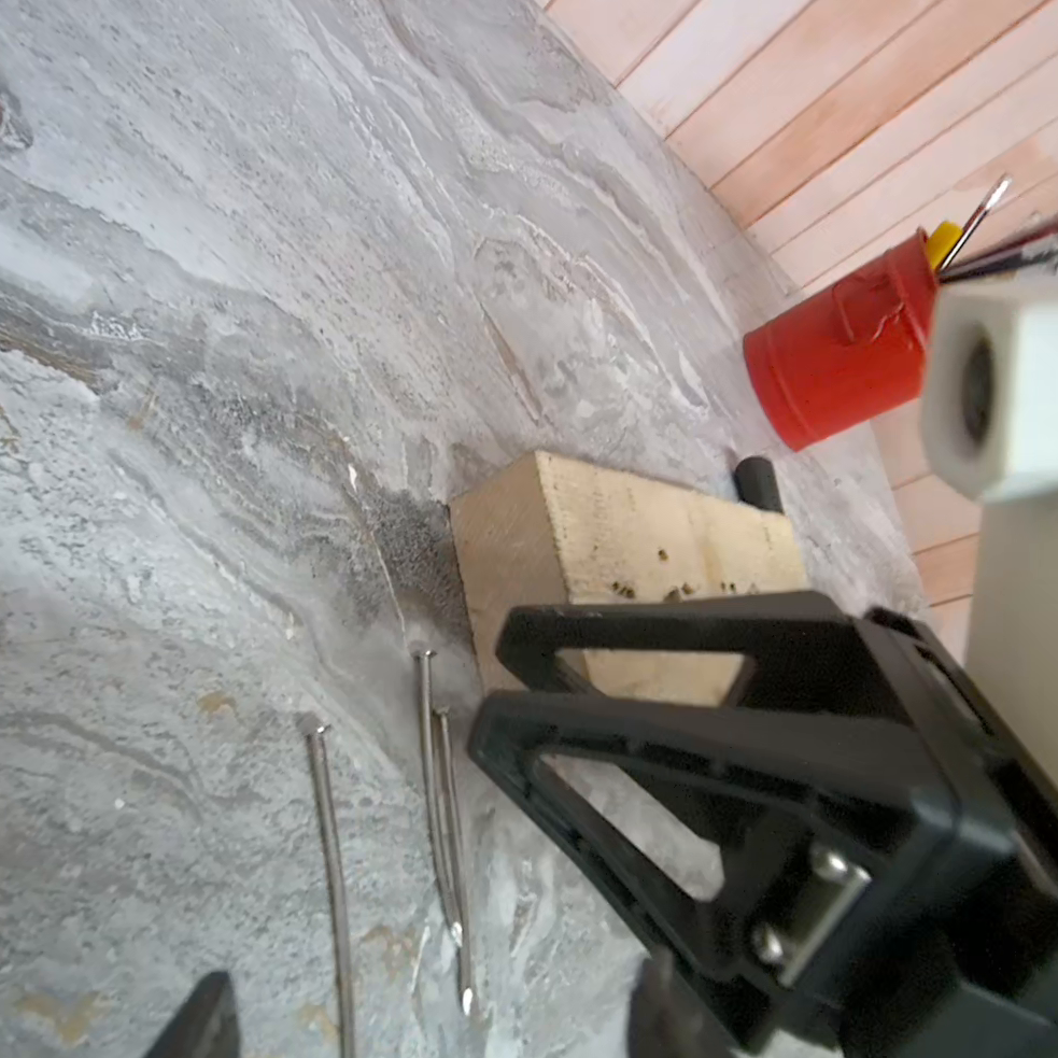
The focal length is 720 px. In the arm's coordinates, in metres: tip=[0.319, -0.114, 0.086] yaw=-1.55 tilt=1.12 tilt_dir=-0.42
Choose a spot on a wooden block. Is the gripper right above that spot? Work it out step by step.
Wooden block: pixel (570, 530)
Spot straight below the gripper: (190, 990)
Offset right in the picture ≈ 0.080 m
Offset up in the picture ≈ 0.112 m
Picture right, in the arm's axes = (cos(yaw), sin(yaw)) = (cos(-1.55), sin(-1.55)) = (0.021, -1.000)
Picture up, in the arm's axes = (-sin(yaw), cos(yaw)) = (1.000, 0.021)
Move = offset right · picture right + offset up · picture up = 0.080 · (0.021, -1.000) + 0.112 · (1.000, 0.021) = (0.114, -0.078) m
Goal = tip + move = (0.319, -0.114) + (0.114, -0.078) = (0.433, -0.192) m
Distance to move = √(0.114² + (-0.078)²) = 0.138 m
Lined up (within 0.02 m)? 0.138 ≥ 0.02, so no
